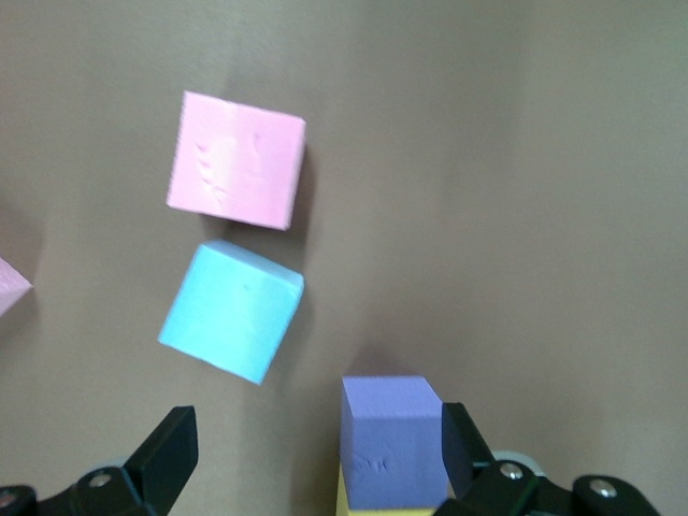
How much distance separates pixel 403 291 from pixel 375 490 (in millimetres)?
128

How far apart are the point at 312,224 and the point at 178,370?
13.6 centimetres

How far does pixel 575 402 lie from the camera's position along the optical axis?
322 millimetres

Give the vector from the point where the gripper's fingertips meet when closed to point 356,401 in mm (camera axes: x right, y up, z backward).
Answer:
(17, -29, -96)

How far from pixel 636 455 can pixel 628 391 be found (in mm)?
55

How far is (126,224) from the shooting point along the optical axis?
273 mm

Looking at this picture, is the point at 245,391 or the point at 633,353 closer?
the point at 245,391

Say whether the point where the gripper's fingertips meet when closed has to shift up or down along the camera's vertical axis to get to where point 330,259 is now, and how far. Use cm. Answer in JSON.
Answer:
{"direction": "up", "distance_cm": 6.0}

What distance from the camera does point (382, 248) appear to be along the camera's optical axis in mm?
292

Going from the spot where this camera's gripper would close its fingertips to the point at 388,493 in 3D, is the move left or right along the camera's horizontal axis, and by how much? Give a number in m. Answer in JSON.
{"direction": "right", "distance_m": 0.036}

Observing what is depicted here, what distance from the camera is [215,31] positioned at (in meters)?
0.266

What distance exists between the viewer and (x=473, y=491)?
0.096 m

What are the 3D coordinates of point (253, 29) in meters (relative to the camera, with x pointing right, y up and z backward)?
(-0.061, 0.149, -0.268)

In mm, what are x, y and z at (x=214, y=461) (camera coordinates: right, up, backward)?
(-94, -143, -293)

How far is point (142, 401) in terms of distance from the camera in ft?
0.928

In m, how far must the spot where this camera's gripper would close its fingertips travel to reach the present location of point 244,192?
0.121

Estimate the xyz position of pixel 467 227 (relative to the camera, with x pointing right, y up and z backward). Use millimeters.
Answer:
(86, 23, -297)

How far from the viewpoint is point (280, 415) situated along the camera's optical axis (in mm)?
295

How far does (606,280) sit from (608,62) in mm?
157

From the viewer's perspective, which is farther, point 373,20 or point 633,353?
point 633,353

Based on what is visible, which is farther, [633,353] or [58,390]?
[633,353]

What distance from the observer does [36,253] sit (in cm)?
26.9

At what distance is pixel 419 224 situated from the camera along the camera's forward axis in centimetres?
29.3

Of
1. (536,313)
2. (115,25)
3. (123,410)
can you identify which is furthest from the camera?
(536,313)

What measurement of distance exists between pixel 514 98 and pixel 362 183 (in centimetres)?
12.3

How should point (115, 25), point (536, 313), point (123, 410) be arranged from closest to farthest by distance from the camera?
point (115, 25) → point (123, 410) → point (536, 313)

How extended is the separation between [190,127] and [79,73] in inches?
4.31
